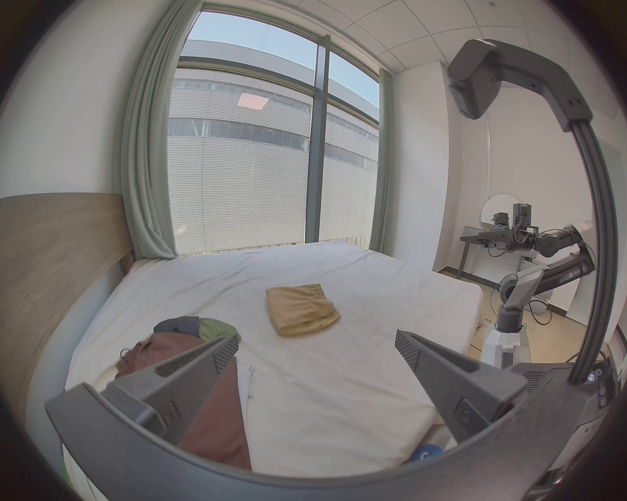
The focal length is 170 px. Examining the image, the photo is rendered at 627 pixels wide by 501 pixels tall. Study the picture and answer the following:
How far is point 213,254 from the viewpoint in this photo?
1168 mm

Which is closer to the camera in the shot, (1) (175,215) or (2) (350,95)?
(1) (175,215)

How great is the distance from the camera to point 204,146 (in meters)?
1.040

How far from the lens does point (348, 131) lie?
1.761m

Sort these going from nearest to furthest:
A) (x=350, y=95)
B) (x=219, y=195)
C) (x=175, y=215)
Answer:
(x=175, y=215), (x=219, y=195), (x=350, y=95)

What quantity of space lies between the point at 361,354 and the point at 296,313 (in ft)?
0.786

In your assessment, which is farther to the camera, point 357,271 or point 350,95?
point 350,95

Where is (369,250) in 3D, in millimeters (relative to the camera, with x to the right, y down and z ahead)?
(527, 0, 1550)

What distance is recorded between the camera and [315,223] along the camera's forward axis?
172.1cm

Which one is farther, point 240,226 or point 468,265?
point 468,265

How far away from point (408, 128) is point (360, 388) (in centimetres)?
257.4

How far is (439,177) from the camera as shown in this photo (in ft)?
5.201

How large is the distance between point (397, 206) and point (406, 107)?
54.00 inches

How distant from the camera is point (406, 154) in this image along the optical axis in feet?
5.879

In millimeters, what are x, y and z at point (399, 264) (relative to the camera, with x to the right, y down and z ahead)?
(654, 105, 1210)

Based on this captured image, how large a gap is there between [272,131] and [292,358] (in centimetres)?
169.1

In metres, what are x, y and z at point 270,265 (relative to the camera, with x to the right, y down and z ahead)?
(-0.268, 0.091, 1.057)

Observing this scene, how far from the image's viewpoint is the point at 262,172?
1.390 metres

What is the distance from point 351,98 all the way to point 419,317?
96.53 inches

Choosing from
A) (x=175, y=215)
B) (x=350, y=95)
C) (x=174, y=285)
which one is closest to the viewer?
(x=174, y=285)

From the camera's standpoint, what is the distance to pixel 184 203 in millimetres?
1061

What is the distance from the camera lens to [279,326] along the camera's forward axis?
19.25 inches

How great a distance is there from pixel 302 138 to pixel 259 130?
0.451 metres
